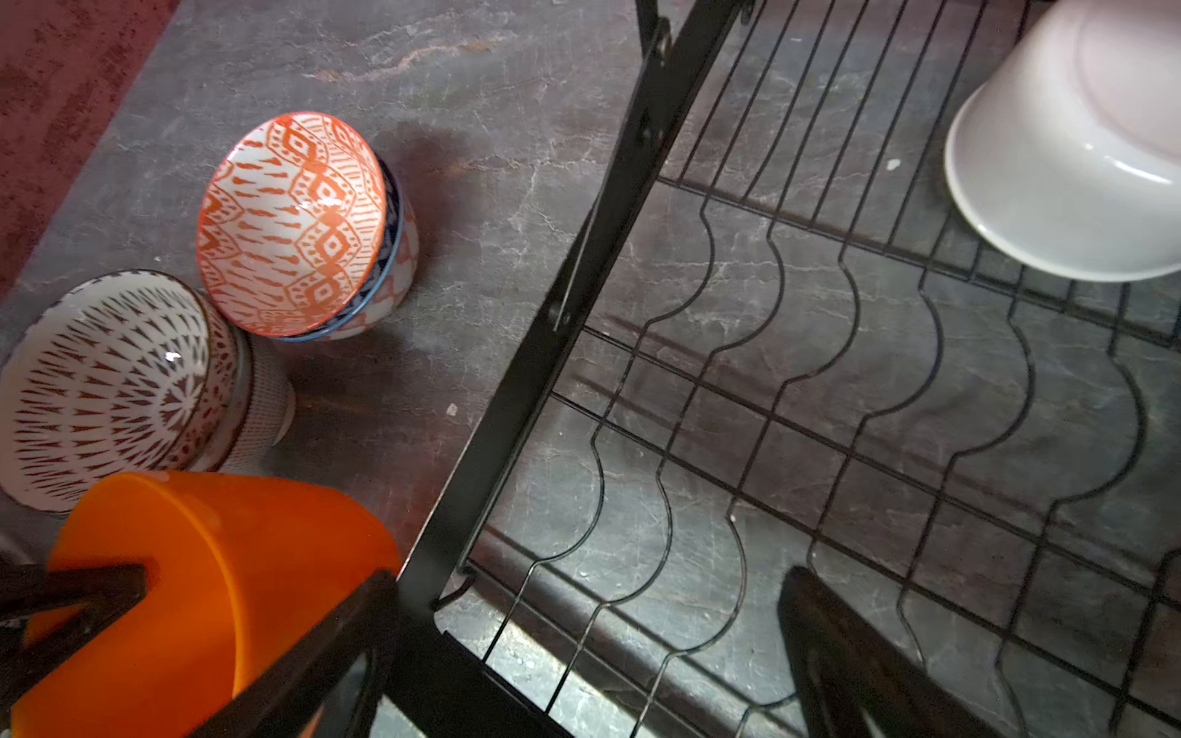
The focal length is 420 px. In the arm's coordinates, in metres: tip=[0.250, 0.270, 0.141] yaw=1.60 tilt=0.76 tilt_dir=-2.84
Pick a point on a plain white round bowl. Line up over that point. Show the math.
Plain white round bowl: pixel (1064, 139)
Going straight down, the gripper lands at: (642, 527)
Error right in the picture: about 0.163 m
Error up in the picture: about 0.131 m
Picture right, in the arm's axes = (cos(yaw), sin(yaw)) = (cos(1.60), sin(1.60)) = (-0.029, 1.000)
Picture up, in the arm's axes = (-sin(yaw), cos(yaw)) = (-1.000, -0.029)
Move = error right * picture right + error up * picture up = 0.163 * (-0.029, 1.000) + 0.131 * (-1.000, -0.029) = (-0.136, 0.159) m
Goal = tip + move = (0.250, 0.270) + (-0.136, 0.159) = (0.114, 0.429) m
Length of the move = sqrt((-0.136)^2 + 0.159^2) = 0.209 m
Lined up to begin with (within 0.02 m)? 0.209 >= 0.02, so no
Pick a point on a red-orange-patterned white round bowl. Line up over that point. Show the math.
Red-orange-patterned white round bowl: pixel (293, 208)
Going straight down, the gripper lands at: (642, 527)
Error right in the picture: about -0.207 m
Error up in the picture: about 0.179 m
Picture right, in the arm's axes = (cos(yaw), sin(yaw)) = (cos(1.60), sin(1.60)) = (-0.029, 1.000)
Picture up, in the arm's axes = (-sin(yaw), cos(yaw)) = (-1.000, -0.029)
Move = error right * picture right + error up * picture up = -0.207 * (-0.029, 1.000) + 0.179 * (-1.000, -0.029) = (-0.173, -0.212) m
Goal = tip + move = (0.250, 0.270) + (-0.173, -0.212) = (0.077, 0.058) m
Length of the move = sqrt((-0.173)^2 + (-0.212)^2) = 0.274 m
Lined up to begin with (within 0.02 m)? 0.274 >= 0.02, so no
